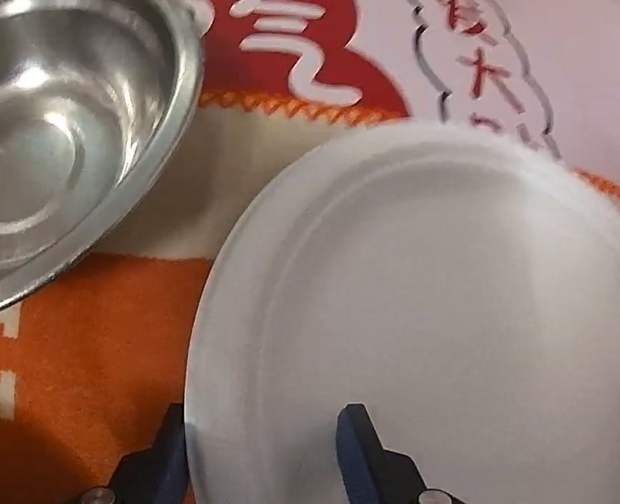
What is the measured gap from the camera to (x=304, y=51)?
196 mm

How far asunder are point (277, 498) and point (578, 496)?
0.119 meters

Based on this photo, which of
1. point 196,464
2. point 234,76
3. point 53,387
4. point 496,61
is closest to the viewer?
point 196,464

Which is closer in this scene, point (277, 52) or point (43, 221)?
point (43, 221)

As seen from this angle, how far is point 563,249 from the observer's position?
165 millimetres

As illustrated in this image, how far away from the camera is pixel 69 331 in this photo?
12.8cm

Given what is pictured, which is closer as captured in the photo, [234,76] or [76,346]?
[76,346]

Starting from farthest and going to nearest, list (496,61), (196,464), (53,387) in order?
(496,61), (53,387), (196,464)

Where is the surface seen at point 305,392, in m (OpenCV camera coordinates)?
(-0.001, 0.041, 0.123)

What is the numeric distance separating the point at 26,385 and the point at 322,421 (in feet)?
0.320

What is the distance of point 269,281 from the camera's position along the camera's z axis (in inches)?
4.98

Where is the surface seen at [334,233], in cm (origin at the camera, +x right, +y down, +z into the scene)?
(0.8, -0.6, 14.2)

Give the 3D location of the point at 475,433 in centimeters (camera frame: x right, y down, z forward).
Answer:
(5.7, 5.9, 13.2)

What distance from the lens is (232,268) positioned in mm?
125

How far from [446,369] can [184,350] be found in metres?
0.087

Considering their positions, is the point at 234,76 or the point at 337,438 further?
the point at 234,76

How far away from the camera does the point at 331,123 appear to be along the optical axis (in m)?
0.181

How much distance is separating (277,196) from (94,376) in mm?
83

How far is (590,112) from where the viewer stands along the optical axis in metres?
0.238

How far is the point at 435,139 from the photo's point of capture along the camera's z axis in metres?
0.160

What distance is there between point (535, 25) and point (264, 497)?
337 millimetres

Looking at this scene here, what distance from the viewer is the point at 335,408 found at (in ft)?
0.408

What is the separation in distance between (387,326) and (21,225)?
136 millimetres
